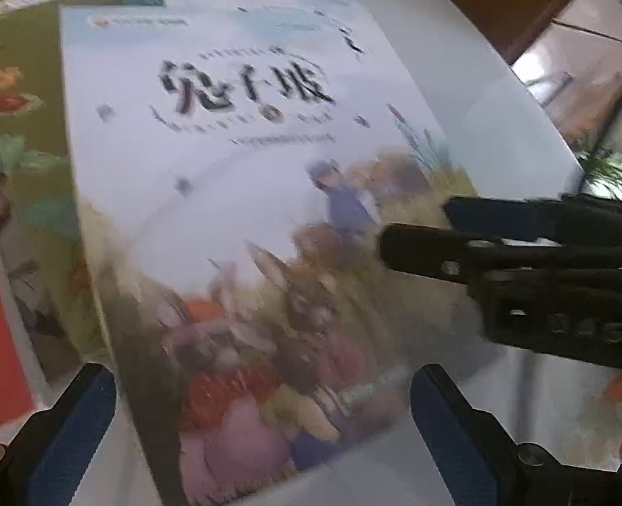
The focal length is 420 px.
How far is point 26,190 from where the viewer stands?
5.40 inches

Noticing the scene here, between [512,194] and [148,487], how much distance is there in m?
0.277

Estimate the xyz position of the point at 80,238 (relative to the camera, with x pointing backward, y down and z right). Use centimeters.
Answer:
(-13.9, -0.6, -8.6)

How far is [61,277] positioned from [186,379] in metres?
0.060

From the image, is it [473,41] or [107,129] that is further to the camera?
[473,41]

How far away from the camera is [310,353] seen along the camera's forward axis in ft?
0.551

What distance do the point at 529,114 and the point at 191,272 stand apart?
0.318 meters

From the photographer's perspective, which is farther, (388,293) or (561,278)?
(388,293)

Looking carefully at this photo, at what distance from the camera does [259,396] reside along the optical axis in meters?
0.154

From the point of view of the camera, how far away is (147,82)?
175mm

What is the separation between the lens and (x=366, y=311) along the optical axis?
0.605 ft

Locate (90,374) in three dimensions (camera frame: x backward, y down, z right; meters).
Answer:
(-0.092, 0.032, -0.056)

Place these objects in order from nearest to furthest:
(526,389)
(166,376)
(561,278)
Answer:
(561,278)
(166,376)
(526,389)

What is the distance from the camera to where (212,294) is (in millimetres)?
156

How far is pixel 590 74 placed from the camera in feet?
1.746

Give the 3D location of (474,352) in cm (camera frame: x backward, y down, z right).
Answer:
(-20.3, 5.1, 8.7)

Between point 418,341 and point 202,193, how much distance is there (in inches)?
4.72

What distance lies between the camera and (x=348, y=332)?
178 mm

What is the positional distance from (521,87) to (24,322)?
1.349ft

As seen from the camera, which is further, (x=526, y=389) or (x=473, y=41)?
(x=473, y=41)

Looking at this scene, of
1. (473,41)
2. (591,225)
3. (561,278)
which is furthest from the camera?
(473,41)

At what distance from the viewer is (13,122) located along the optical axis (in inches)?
5.64

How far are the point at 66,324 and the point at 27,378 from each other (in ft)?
0.103
